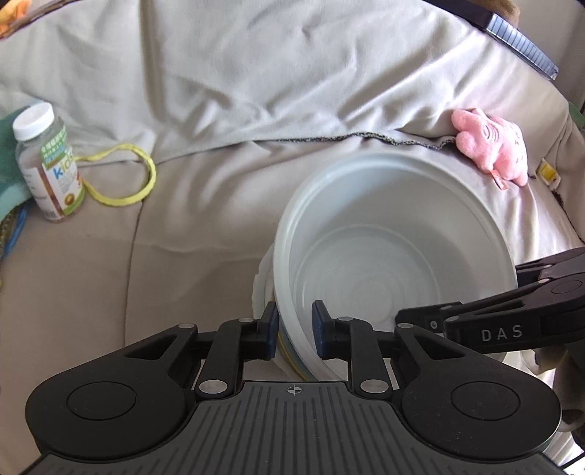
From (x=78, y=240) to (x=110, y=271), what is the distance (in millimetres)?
75

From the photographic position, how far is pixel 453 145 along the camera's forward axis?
49.0 centimetres

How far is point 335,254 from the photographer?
169 mm

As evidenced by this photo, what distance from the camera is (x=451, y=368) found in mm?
61

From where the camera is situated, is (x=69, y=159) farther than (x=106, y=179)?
No

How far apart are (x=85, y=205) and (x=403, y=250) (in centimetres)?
40.3

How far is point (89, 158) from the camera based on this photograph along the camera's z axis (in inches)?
13.61

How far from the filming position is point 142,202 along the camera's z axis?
1.111ft

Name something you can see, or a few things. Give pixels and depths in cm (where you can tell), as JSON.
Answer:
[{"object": "beige couch cover", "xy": [183, 256], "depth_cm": 28.9}, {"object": "yellow cord", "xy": [124, 175]}]

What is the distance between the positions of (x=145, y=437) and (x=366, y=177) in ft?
0.506

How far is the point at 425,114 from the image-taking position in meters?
0.439

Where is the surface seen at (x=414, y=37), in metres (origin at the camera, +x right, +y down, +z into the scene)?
(0.203, -0.340, 0.327)

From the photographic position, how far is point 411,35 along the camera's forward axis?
32.4 cm

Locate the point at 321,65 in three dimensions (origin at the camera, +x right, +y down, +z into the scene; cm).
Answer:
(4.5, -27.1, 35.8)

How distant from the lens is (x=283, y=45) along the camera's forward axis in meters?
0.323

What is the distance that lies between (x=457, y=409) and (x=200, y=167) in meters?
0.392

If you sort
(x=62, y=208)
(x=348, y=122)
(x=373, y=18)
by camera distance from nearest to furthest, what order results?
(x=62, y=208) < (x=373, y=18) < (x=348, y=122)
